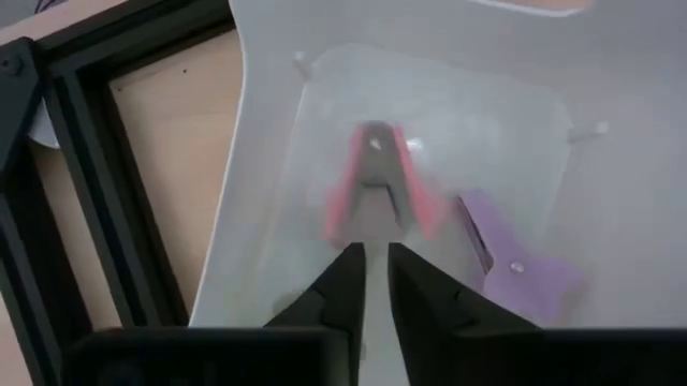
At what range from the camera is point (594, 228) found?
15.5cm

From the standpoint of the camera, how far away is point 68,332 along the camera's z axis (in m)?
0.168

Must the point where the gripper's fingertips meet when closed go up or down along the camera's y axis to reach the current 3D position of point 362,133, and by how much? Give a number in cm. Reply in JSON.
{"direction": "up", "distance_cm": 4.7}

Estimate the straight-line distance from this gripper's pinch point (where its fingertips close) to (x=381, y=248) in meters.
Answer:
0.046

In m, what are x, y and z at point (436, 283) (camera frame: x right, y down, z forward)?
(0.020, 0.019, 0.076)

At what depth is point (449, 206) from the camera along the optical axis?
6.20 inches

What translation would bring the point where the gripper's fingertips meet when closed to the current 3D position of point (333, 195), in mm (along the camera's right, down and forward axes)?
(-16, -19, 48)

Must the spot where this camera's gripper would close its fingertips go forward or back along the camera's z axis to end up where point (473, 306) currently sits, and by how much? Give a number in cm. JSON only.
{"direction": "back", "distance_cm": 4.4}

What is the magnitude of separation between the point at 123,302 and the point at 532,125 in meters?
0.201

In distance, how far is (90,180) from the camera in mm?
158

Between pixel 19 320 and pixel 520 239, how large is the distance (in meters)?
0.237

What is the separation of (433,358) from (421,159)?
105 mm

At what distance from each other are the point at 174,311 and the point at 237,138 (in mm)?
106

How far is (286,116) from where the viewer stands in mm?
150

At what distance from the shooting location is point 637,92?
15.1 cm

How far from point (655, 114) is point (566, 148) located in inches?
1.58

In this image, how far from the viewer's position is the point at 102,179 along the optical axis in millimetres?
156

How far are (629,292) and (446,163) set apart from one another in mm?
101

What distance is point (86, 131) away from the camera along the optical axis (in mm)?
156

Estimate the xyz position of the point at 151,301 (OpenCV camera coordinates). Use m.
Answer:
(-0.089, 0.048, 0.158)

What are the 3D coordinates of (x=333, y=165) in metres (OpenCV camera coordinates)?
(-0.006, -0.014, 0.160)

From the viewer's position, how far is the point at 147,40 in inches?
6.32
